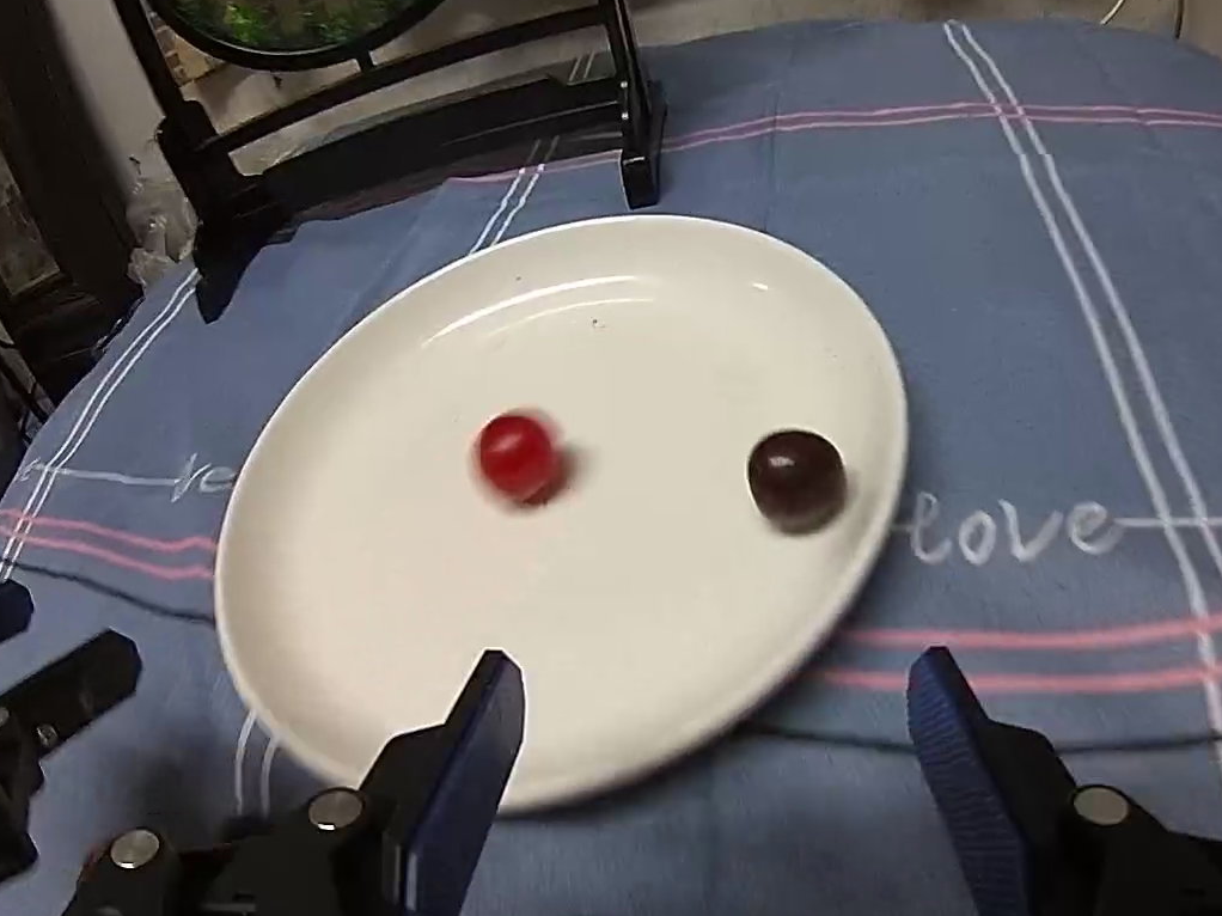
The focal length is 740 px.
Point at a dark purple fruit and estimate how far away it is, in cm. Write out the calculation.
Position in the image: (799, 486)
Edges: (786, 431), (808, 531)
Apparent size = √((808 - 786)² + (531 - 431)²) = 102 px
Real size ≈ 3.0 cm
Distance from the camera = focal length × real size / apparent size = 740 × 3.0 / 102 = 21.8 cm
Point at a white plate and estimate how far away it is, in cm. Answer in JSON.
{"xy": [653, 610], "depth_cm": 22.1}
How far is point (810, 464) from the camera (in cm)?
21.0
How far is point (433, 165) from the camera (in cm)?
44.4
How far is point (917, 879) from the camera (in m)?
0.159
